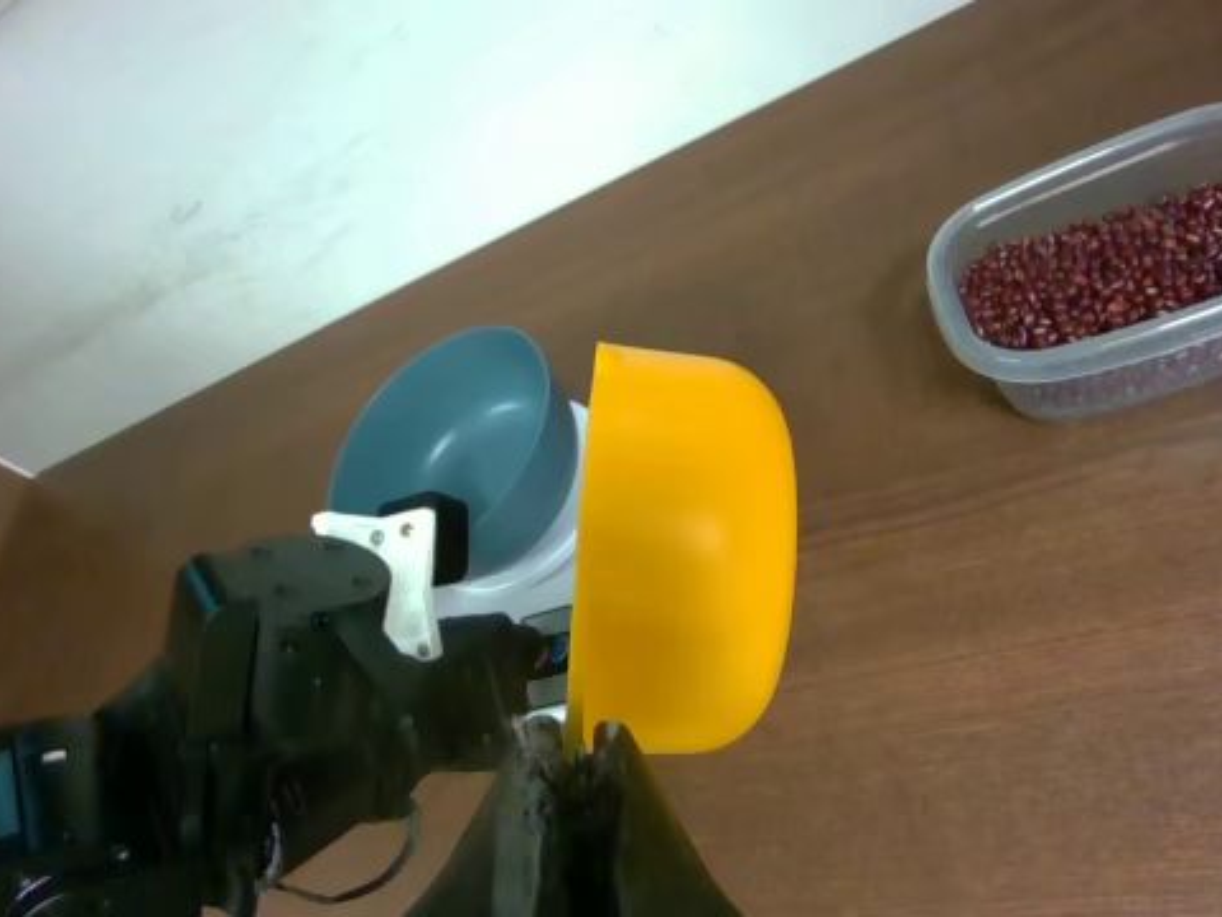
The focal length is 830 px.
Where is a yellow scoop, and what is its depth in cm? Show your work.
Pixel: (686, 551)
Opposite edges: (578, 544), (794, 561)
Span in pixels = √((794 - 578)² + (561 - 544)²) = 217 px
Actual span ≈ 2.8 cm
Depth = focal length × actual span / span in pixels = 830 × 2.8 / 217 = 10.7 cm
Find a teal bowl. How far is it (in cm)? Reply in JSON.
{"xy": [456, 447], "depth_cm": 57.2}
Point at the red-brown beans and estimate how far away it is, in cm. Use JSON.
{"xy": [1144, 268], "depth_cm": 38.0}
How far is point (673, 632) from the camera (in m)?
0.100
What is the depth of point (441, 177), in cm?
74.0
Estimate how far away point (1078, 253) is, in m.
0.399
